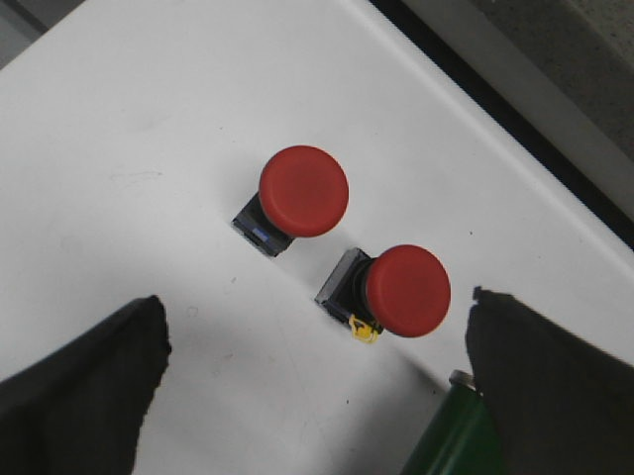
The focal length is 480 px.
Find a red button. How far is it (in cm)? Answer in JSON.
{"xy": [302, 180], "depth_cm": 20.0}
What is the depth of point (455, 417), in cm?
21.2
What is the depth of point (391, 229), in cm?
29.1
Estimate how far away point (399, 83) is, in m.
0.310
